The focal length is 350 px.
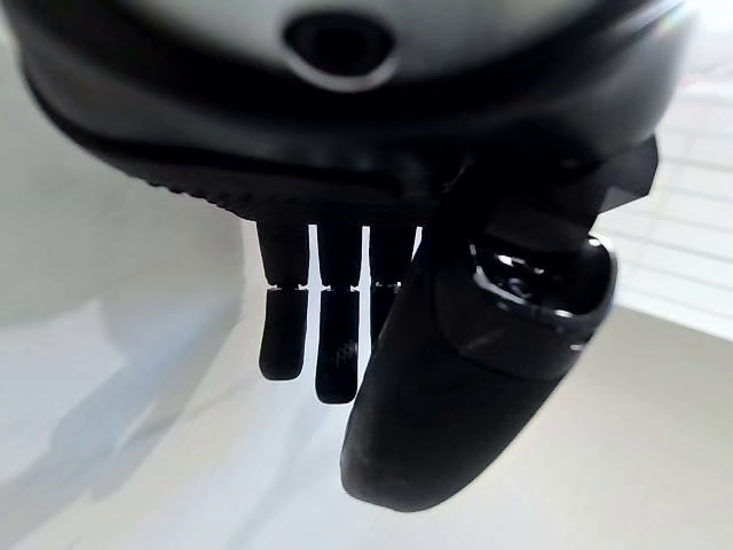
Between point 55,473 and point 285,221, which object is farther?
point 55,473

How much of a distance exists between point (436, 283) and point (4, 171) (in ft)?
0.399

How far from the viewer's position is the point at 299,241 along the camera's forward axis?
0.413 feet

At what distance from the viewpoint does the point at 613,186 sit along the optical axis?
62mm

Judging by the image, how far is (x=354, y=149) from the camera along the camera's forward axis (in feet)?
0.204

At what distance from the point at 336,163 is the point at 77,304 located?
0.369 ft

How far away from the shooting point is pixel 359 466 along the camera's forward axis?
0.085 m

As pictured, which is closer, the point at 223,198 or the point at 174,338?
the point at 223,198

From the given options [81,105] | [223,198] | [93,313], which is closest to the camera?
[81,105]

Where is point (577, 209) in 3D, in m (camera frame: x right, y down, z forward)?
(0.035, -0.014, 0.062)

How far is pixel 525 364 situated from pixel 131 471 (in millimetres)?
171

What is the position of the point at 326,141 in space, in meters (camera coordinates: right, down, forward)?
(-0.010, -0.026, 0.060)

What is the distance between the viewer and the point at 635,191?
0.212 ft

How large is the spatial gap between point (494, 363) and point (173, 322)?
139 mm

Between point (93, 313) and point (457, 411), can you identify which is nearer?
point (457, 411)

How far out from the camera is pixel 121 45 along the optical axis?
0.145 feet

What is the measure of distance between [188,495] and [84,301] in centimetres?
11.4

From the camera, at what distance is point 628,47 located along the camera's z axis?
4.2 centimetres

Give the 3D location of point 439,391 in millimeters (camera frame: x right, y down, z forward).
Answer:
(11, 20, 69)

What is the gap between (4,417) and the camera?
10.7 cm

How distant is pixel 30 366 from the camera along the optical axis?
0.110 meters

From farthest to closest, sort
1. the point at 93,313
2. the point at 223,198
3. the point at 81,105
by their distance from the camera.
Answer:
the point at 93,313 → the point at 223,198 → the point at 81,105

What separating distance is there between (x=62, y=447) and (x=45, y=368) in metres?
0.033
